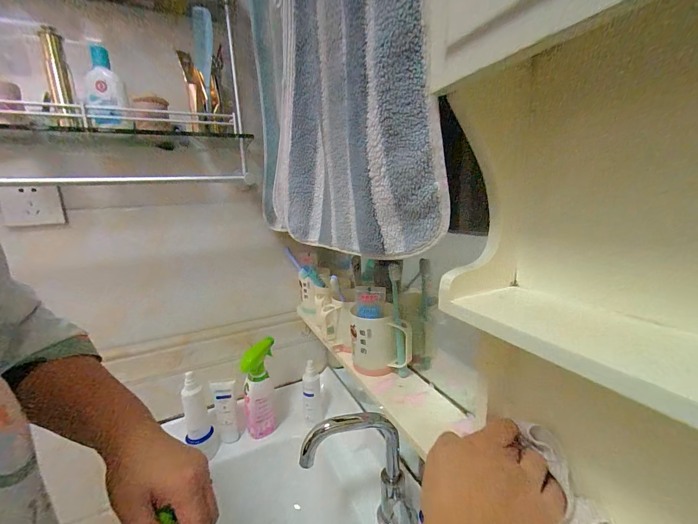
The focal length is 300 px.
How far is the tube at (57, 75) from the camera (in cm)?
49.2
